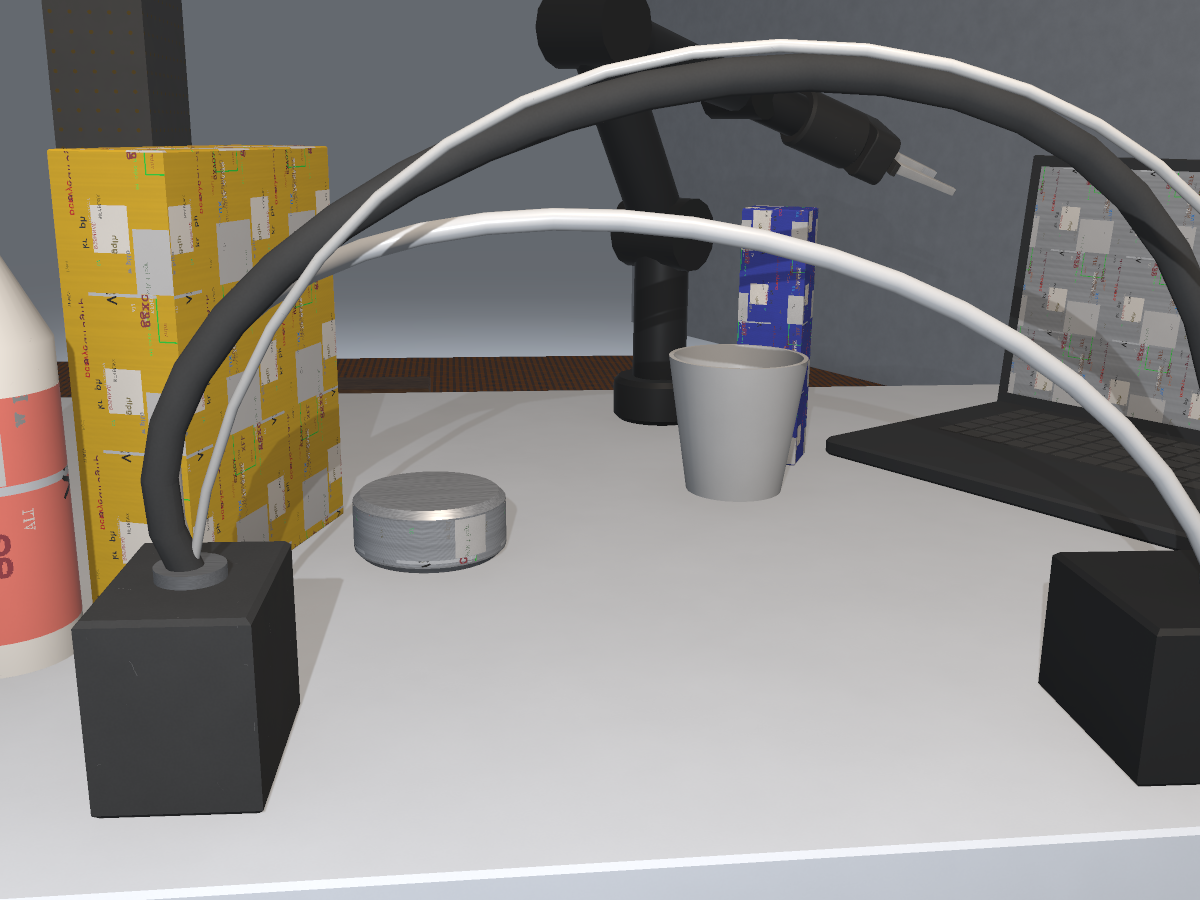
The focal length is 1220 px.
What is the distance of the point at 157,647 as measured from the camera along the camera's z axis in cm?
40.6

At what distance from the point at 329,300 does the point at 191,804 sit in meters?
0.360

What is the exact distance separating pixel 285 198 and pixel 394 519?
0.593 ft

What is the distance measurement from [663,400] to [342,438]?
0.829 feet

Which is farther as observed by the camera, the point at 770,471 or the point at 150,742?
the point at 770,471

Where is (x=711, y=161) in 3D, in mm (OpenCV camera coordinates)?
(496, -1284, 5447)

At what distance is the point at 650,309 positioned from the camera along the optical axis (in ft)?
3.202

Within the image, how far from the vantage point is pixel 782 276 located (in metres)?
0.843

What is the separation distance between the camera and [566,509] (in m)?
0.768

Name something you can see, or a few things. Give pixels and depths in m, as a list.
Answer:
- can [429, 521]: 0.644 m

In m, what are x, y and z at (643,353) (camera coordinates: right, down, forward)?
(0.035, -0.078, 0.987)

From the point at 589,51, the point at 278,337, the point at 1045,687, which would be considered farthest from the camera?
the point at 589,51

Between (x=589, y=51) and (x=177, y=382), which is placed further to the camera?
(x=589, y=51)

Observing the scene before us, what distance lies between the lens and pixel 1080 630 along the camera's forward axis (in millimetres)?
490

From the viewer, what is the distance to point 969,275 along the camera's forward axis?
168.85 inches

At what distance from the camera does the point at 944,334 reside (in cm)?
442.0

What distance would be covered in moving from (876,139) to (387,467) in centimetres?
67.8

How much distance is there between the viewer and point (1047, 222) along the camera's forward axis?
3.250 ft
